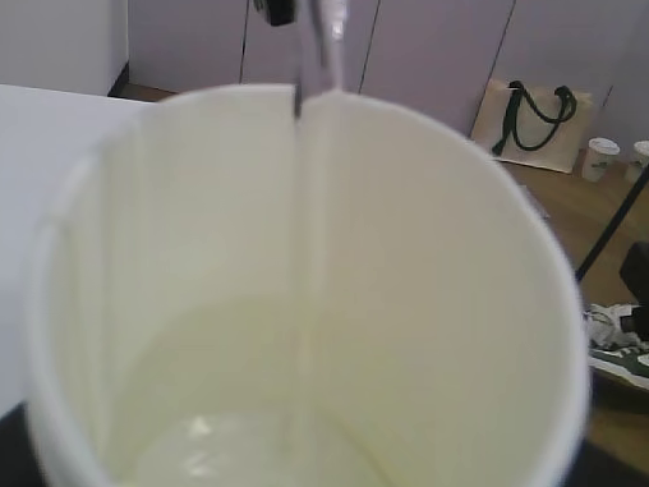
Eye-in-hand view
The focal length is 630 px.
**Question:** Looking at a transparency of this image from the side where it reads correctly, is the bag at pixel (534, 127) to the left or right?
**Answer:** Right.

**Question:** If one arm comes in from the left edge of the photo and another from the right, which arm is nearer to the cup, left or right?
**Answer:** Right.

**Question:** Dragging the bag at pixel (534, 127) to the left in the image: toward the centre or away from the centre?
**Answer:** Toward the centre.

